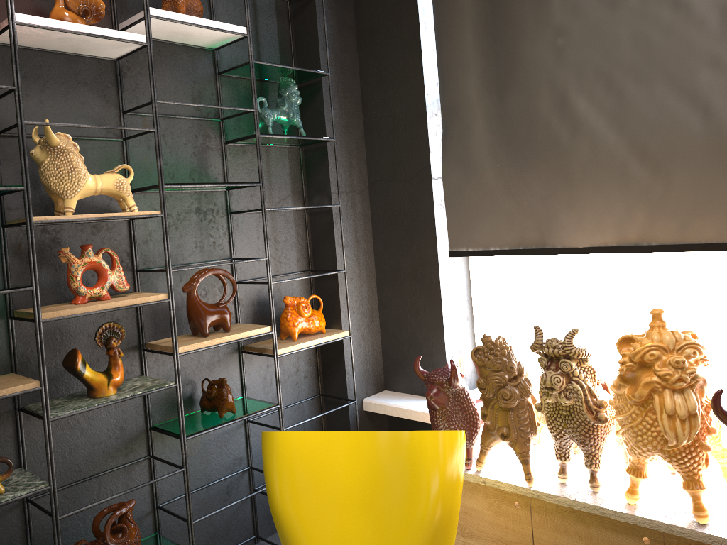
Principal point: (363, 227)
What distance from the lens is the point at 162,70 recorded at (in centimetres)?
280

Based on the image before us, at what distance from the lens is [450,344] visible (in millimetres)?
3255

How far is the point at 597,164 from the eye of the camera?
261 cm

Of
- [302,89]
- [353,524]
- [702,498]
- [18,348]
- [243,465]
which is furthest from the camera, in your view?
[302,89]

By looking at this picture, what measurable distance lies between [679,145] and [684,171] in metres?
0.10

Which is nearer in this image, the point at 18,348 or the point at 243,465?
the point at 18,348

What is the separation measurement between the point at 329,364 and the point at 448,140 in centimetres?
134

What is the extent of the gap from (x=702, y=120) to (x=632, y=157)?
0.91 ft

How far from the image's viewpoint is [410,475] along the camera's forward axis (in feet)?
6.00

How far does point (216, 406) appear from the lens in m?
2.70

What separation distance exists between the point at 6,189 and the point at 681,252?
2.63m

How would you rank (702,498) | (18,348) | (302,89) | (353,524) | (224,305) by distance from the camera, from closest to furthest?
1. (353,524)
2. (702,498)
3. (18,348)
4. (224,305)
5. (302,89)

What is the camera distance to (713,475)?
2235mm

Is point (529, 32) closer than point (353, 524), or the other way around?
point (353, 524)

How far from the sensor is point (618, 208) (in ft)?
8.46

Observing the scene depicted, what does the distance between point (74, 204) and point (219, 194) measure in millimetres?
808

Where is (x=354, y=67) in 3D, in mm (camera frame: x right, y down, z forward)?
(-49, -880, 3470)

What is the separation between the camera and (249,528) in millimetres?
3021

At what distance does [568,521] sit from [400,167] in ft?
6.06

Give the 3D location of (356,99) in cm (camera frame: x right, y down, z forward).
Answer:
(-4, -70, 347)

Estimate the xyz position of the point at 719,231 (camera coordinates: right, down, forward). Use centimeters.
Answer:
(133, 2, 234)

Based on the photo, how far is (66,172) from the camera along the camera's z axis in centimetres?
225

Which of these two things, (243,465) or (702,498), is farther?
(243,465)
